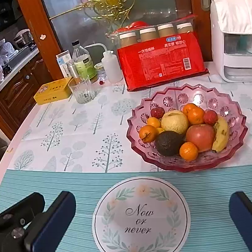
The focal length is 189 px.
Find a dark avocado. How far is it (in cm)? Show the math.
Pixel: (168, 143)
Edge pixels: (164, 156), (173, 131)
Size in the image = sqrt((173 - 164)**2 + (156 - 131)**2) = 27 px
Real size ~ 5.5 cm
Distance = focal length * real size / size in the image = 189 * 5.5 / 27 = 38.5 cm
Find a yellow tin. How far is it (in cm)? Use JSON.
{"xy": [52, 91], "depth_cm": 70.3}
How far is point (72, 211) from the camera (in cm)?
10.7
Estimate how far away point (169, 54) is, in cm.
58.4
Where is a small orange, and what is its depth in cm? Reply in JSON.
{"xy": [188, 150], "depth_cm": 38.4}
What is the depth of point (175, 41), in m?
0.568
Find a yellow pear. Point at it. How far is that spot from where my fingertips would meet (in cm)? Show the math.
Where the fingertips would meet: pixel (153, 189), depth ~ 12.9 cm
Yellow pear: pixel (175, 121), depth ~ 43.4 cm
Forward = object depth - fingertip depth = 43.4 - 12.9 = 30.5 cm
Right of the fingertips ~ 5.2 cm
Down from the fingertips ~ -7.5 cm
Total distance = sqrt(forward**2 + right**2 + down**2) = sqrt(30.5**2 + 5.2**2 + (-7.5)**2) = 31.8 cm
